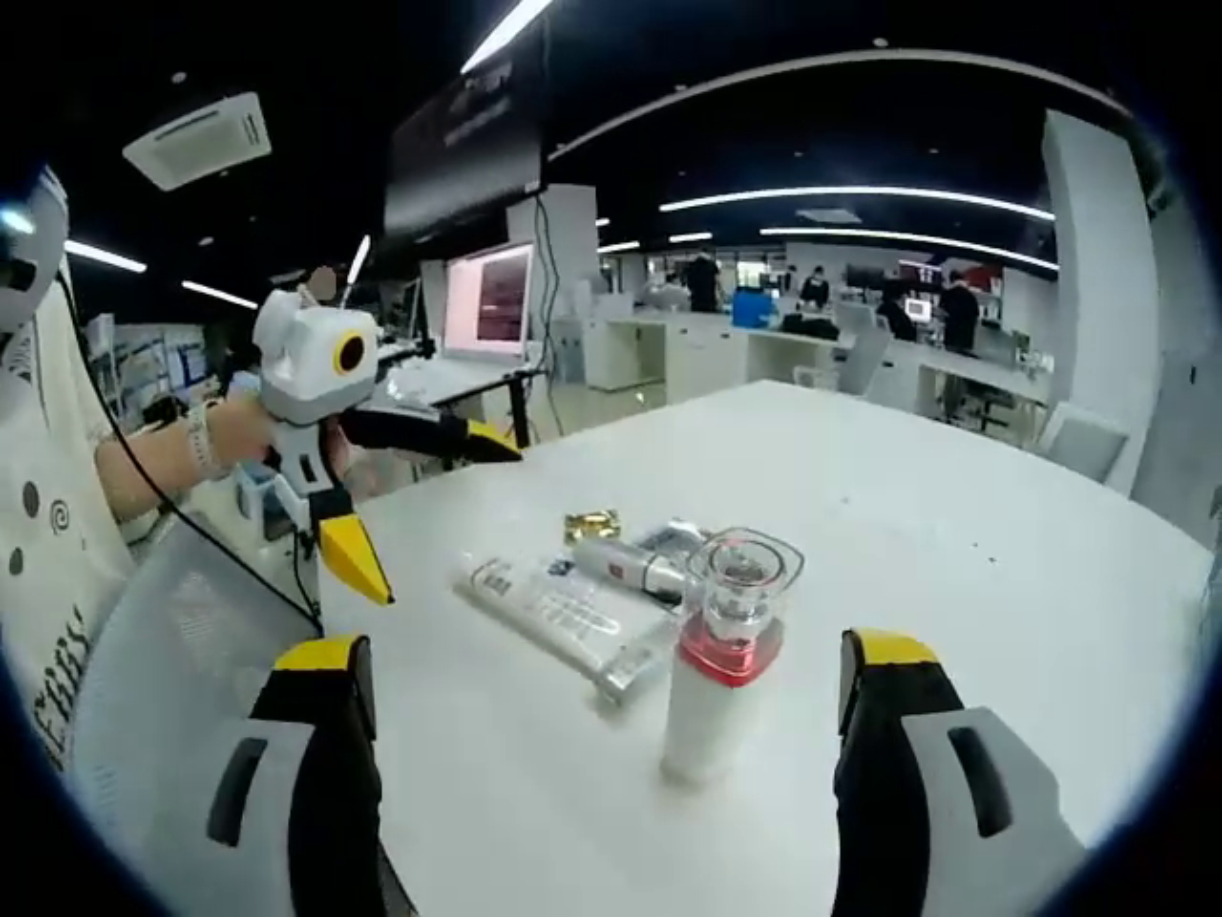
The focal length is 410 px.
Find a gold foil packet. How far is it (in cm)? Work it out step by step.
Location: (600, 524)
Endpoints: (566, 529), (619, 522)
Apparent span = sqrt((619 - 566)^2 + (529 - 522)^2) = 53 px
Actual span: about 6.2 cm
Depth = focal length * actual span / apparent span = 410 * 6.2 / 53 = 48.0 cm
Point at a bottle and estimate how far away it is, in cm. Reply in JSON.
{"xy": [732, 639], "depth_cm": 14.0}
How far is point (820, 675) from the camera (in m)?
0.25
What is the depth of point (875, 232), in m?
3.71
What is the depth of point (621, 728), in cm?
23.0
